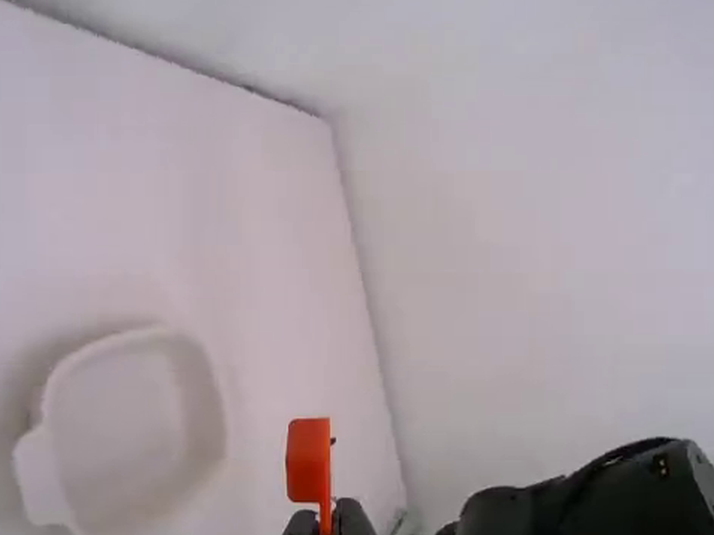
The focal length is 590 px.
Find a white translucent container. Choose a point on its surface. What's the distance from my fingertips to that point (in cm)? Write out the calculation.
Where the fingertips would meet: pixel (328, 534), depth ≈ 9.5 cm
White translucent container: pixel (127, 437), depth ≈ 47.3 cm
Ahead = object depth − fingertip depth = 47.3 − 9.5 = 37.8 cm
Right of the fingertips ≈ -16.1 cm
Down from the fingertips ≈ 5.9 cm
Total distance = √(ahead² + right² + down²) = √(37.8² + (-16.1)² + 5.9²) = 41.5 cm
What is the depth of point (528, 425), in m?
0.94
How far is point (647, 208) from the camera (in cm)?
82.8
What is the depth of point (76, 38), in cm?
49.1
